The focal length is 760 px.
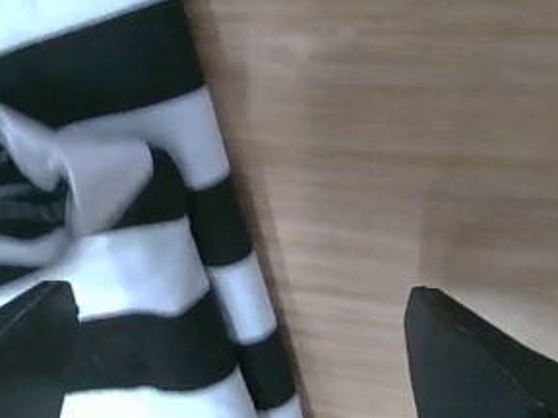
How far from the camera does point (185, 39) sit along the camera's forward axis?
0.148 metres

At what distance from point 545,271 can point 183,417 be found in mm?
85

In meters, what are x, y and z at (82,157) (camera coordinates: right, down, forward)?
(-0.037, -0.010, 0.141)

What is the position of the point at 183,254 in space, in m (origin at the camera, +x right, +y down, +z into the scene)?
(-0.020, 0.009, 0.157)

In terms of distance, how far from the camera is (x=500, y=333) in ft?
0.379

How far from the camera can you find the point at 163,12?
0.145m

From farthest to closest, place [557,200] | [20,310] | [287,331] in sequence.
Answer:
[287,331], [557,200], [20,310]

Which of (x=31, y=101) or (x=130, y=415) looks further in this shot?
(x=130, y=415)

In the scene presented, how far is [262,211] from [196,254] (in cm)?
1.7

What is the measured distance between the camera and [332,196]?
0.159m

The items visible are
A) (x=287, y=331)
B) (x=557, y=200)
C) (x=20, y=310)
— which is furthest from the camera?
(x=287, y=331)

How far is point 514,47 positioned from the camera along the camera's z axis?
0.134m

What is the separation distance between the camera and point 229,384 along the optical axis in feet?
0.546

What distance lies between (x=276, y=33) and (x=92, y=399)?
101mm

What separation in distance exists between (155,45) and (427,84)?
5.2 cm

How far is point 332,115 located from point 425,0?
28 millimetres

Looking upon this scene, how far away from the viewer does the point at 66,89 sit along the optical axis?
15.4 centimetres

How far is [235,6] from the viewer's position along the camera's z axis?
149 millimetres

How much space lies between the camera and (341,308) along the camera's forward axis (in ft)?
0.554

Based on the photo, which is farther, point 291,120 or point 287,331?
point 287,331

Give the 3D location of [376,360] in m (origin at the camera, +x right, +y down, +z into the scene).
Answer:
(0.022, 0.034, 0.172)

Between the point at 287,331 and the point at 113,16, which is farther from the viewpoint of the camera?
the point at 287,331

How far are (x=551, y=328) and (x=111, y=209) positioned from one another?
90 mm
